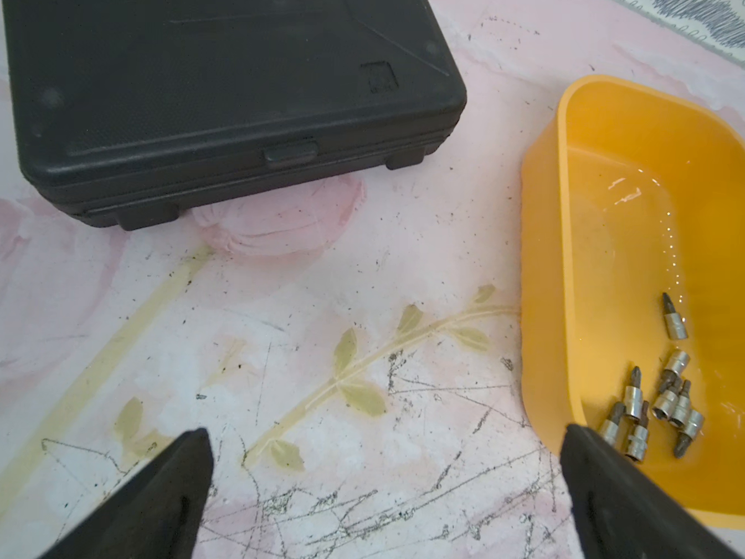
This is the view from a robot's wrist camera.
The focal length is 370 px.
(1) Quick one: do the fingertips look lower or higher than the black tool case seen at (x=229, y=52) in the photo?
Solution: Lower
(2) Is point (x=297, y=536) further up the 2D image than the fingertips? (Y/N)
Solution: N
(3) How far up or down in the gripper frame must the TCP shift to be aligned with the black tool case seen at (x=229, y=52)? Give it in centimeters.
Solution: Up by 8.1 cm
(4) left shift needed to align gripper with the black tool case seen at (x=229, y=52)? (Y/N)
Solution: Y
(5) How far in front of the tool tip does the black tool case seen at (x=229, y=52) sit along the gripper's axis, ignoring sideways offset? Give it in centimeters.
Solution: 15.2 cm
